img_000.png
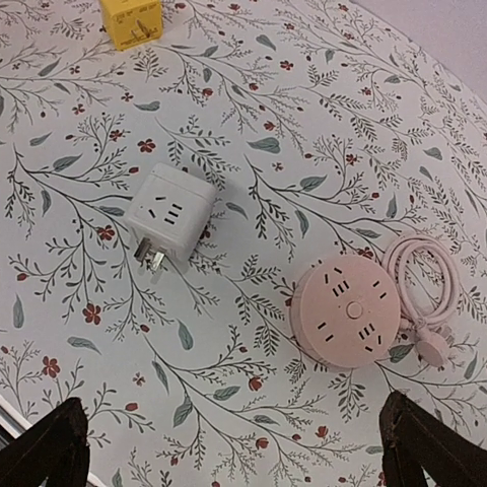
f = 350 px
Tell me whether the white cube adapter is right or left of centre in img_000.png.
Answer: left
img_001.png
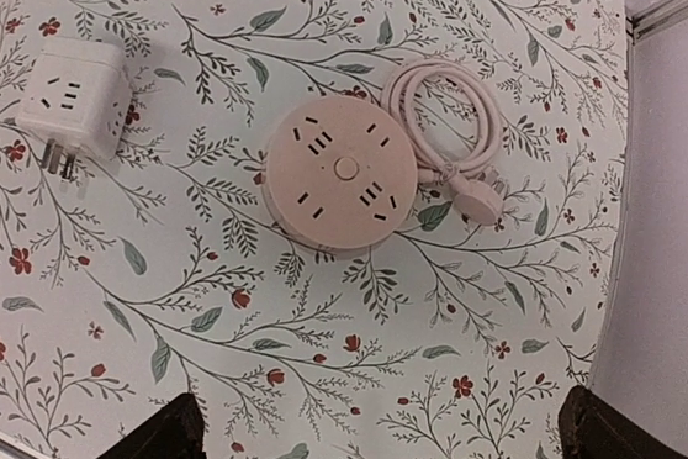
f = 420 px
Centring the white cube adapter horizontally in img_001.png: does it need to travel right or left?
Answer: right
